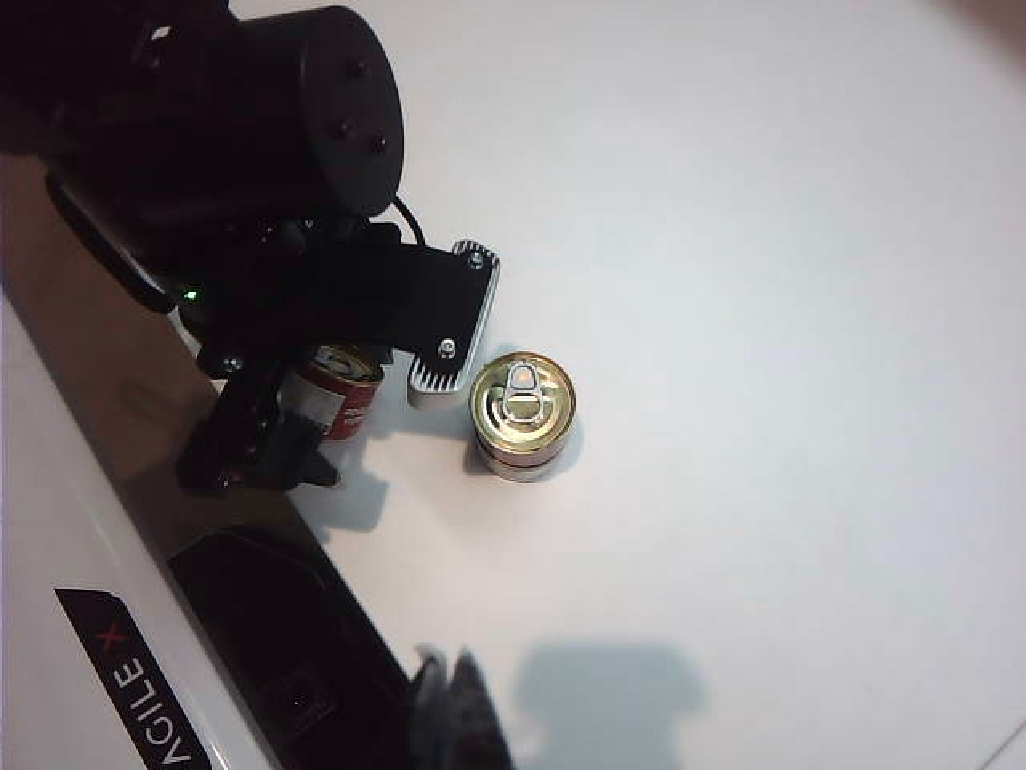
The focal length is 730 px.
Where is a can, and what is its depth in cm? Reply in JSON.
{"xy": [521, 393], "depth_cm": 36.8}
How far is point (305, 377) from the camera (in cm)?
31.8
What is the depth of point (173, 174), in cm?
22.4
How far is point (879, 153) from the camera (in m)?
0.509
